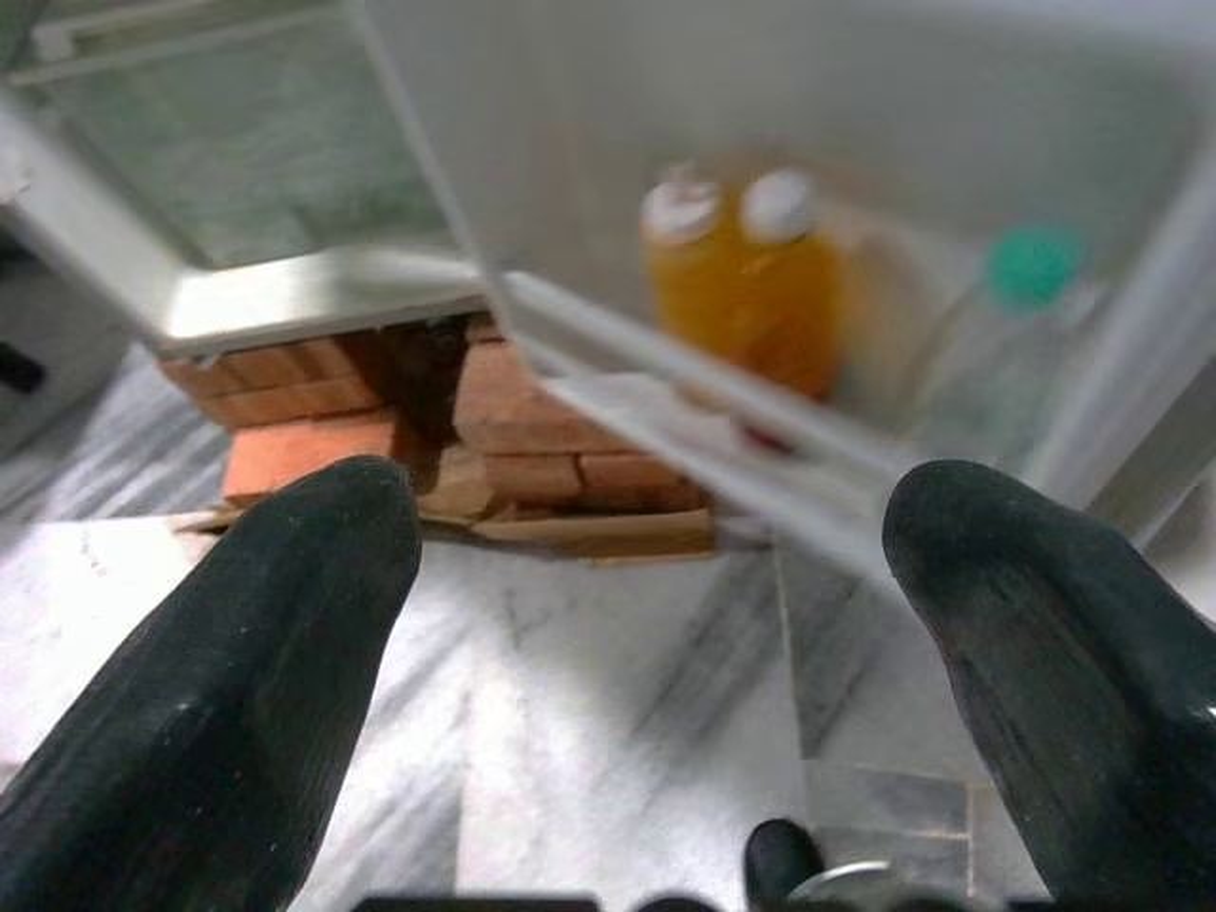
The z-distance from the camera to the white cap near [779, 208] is 38.9cm.
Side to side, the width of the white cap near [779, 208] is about 3.8cm.
